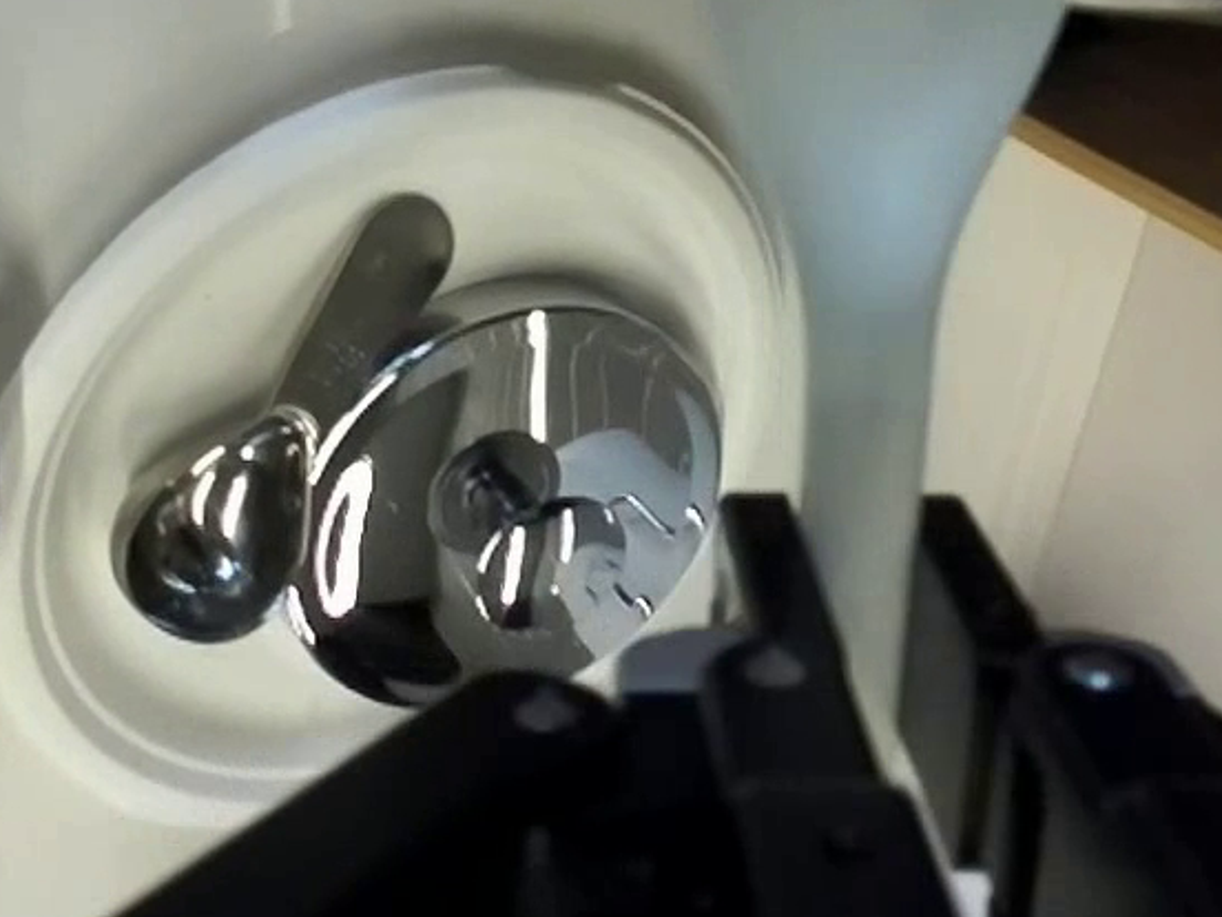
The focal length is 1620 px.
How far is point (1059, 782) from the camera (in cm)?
11.6
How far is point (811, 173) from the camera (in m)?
0.150
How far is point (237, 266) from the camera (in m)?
0.363
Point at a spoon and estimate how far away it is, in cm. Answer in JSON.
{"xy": [213, 543], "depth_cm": 37.5}
